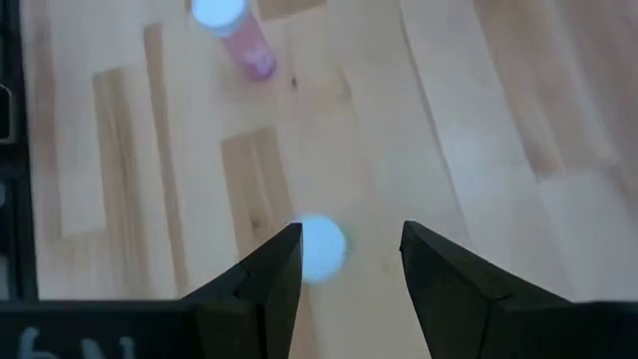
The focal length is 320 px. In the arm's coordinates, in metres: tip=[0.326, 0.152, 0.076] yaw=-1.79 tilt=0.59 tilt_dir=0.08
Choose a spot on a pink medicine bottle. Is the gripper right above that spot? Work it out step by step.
Pink medicine bottle: pixel (224, 15)
Going straight down, the gripper lands at: (369, 239)
Error right in the image ~ -0.061 m
Error up in the image ~ 0.105 m
Image right, in the arm's axes = (cos(yaw), sin(yaw)) = (cos(-1.79), sin(-1.79)) = (-0.217, -0.976)
Image up, in the arm's axes = (-sin(yaw), cos(yaw)) = (0.976, -0.217)
Move = error right * image right + error up * image up = -0.061 * (-0.217, -0.976) + 0.105 * (0.976, -0.217) = (0.116, 0.037) m
New position = tip + move = (0.326, 0.152) + (0.116, 0.037) = (0.442, 0.189) m
Length of the move = sqrt(0.116**2 + 0.037**2) = 0.122 m
Lined up (within 0.02 m)? 0.122 >= 0.02, so no
